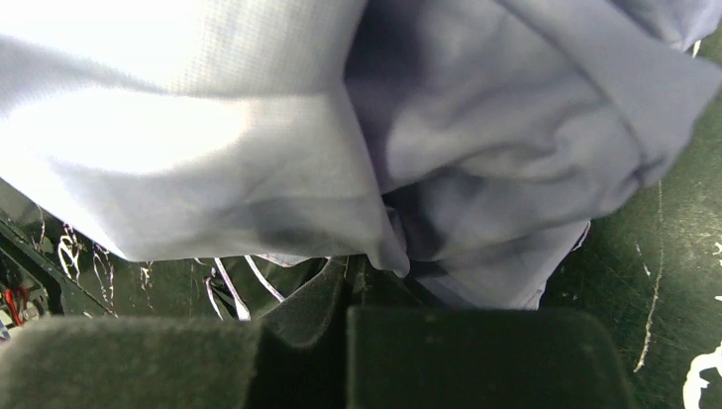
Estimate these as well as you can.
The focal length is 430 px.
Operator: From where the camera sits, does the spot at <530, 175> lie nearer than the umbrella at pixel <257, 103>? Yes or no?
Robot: no
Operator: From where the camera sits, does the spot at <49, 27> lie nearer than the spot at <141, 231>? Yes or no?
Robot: yes
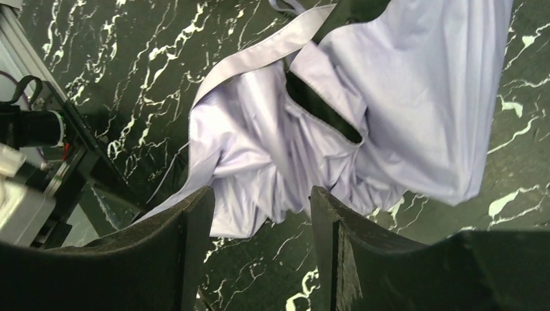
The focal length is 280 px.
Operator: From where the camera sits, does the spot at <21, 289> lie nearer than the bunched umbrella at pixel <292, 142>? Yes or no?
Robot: yes
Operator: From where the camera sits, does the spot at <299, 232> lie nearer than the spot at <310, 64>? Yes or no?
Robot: no
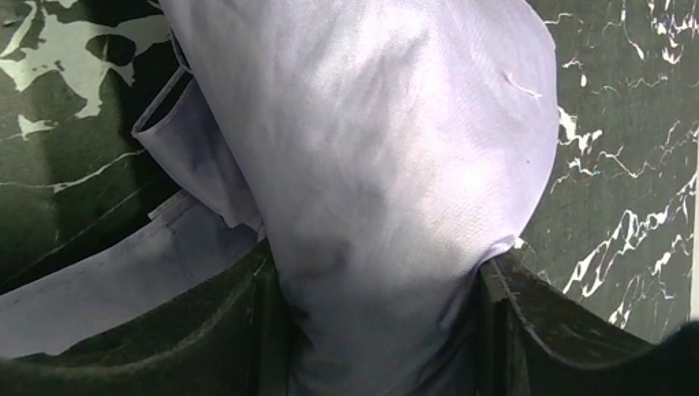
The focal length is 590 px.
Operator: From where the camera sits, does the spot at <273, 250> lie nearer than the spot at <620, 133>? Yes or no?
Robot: yes
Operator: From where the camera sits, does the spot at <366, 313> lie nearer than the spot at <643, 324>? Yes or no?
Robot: yes
